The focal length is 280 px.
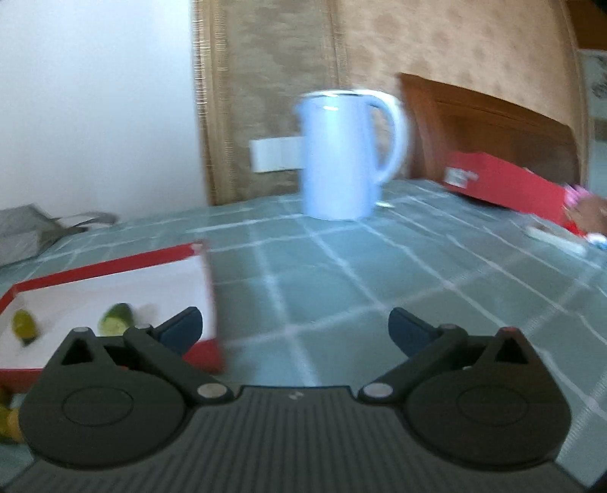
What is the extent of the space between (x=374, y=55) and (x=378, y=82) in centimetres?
9.9

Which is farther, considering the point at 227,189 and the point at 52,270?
the point at 227,189

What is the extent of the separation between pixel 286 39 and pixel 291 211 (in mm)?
502

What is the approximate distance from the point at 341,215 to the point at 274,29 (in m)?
0.564

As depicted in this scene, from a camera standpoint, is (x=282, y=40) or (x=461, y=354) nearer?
(x=461, y=354)

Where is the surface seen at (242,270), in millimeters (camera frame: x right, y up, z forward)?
(-65, -36, 344)

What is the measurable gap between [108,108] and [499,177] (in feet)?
3.295

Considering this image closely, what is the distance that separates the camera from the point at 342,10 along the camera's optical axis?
674mm

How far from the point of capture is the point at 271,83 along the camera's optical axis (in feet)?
2.185

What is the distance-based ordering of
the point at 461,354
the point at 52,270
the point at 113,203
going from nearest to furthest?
1. the point at 461,354
2. the point at 52,270
3. the point at 113,203

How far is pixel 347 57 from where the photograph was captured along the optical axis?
28.63 inches

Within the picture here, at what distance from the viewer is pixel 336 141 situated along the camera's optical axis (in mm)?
462

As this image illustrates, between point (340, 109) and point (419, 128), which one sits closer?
point (340, 109)

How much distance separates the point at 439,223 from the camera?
17.42 inches

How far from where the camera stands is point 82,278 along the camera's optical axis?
0.295 meters

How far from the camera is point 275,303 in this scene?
27.3 centimetres

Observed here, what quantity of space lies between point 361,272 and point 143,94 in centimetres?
75.5

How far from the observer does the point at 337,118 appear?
44.9 cm

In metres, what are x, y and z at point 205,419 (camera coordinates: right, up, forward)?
(-0.018, -0.035, 0.046)

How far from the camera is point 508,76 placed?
0.934 m

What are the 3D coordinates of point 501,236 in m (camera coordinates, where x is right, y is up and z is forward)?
(0.330, 0.008, 0.368)

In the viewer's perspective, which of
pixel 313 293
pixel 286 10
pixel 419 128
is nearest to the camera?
pixel 313 293

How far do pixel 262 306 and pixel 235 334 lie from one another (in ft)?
0.149
